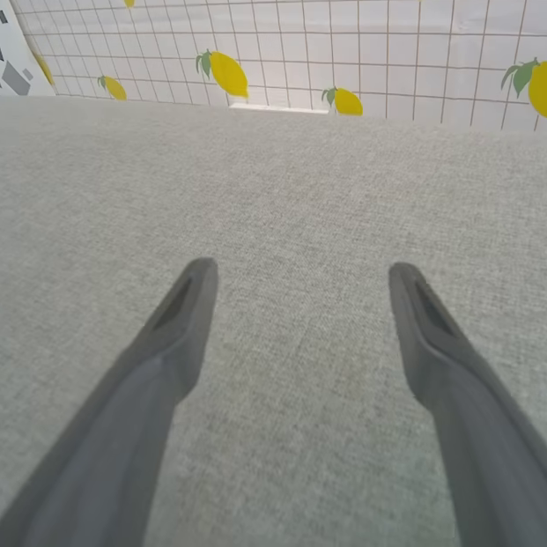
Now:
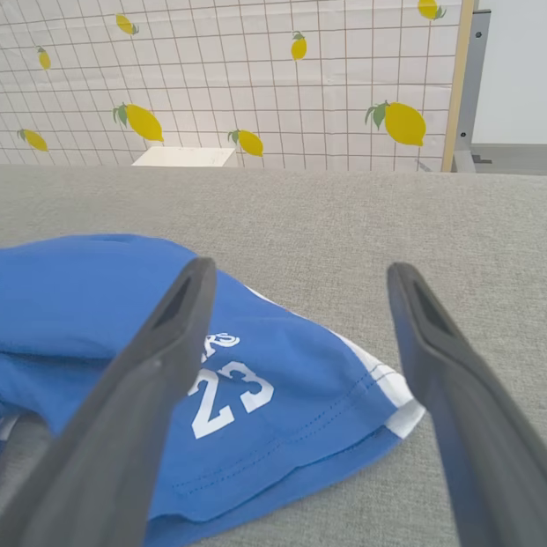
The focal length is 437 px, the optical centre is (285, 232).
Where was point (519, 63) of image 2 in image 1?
out of view
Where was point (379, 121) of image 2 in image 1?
[520, 86]
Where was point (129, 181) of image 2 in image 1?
[185, 120]
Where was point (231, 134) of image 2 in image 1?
[326, 93]
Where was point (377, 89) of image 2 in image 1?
[525, 42]
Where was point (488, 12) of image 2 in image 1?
out of view
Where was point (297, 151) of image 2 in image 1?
[404, 118]
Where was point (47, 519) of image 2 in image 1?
on the gripper
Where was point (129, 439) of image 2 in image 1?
on the gripper
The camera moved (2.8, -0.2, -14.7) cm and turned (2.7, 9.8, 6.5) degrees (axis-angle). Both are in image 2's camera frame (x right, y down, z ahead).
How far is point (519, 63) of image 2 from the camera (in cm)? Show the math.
In image 1: out of view, so can't triangulate
Depth ≈ 90.0 cm
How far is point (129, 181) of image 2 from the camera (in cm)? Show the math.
In image 1: (185, 120)
Lens distortion: small
Without the rotation = (185, 120) rotated by (-2.7, -9.8, -6.5) degrees = (92, 153)
Shift in x = 92 - 129 = -37 px
Pixels from centre = 92 - 285 = -193 px
Depth = (focal length * move right - pixels from centre * move ahead) / shift = (437 * 2.8 - (-193) * (-14.7)) / (-37) = (1223.6 - 2837.1) / (-37) = -1613.5 / (-37) = 43.6 cm
